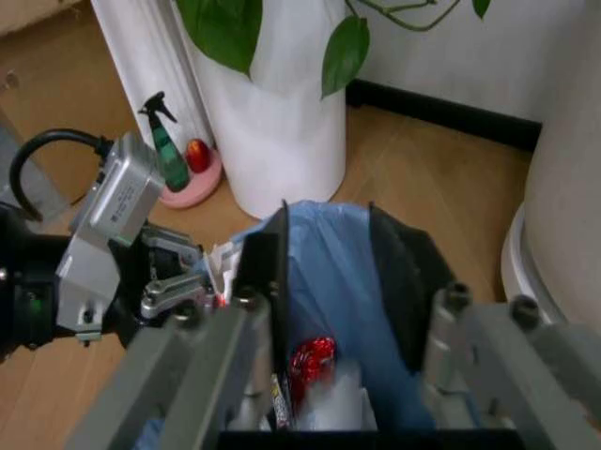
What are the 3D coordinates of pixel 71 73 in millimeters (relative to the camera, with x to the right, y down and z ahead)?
(-682, -347, 891)

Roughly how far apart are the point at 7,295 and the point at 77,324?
36 millimetres

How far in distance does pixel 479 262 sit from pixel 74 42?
3.833 feet

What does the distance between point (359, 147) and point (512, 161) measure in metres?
0.407

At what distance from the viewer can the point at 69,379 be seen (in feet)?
2.122

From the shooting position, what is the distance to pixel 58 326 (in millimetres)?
178

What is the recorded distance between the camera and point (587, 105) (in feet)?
1.091

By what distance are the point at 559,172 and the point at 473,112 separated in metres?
0.528

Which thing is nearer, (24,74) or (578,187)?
(578,187)

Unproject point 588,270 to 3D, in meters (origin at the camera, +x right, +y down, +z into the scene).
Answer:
(0.348, 0.039, 0.358)

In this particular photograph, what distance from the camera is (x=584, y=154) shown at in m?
0.339

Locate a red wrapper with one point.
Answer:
[310, 360]

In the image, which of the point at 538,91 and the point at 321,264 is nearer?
the point at 321,264

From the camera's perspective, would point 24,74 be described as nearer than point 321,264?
No

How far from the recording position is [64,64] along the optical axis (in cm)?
87.1

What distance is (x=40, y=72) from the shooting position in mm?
841

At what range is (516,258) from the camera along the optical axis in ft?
1.659

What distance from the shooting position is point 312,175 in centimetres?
74.5
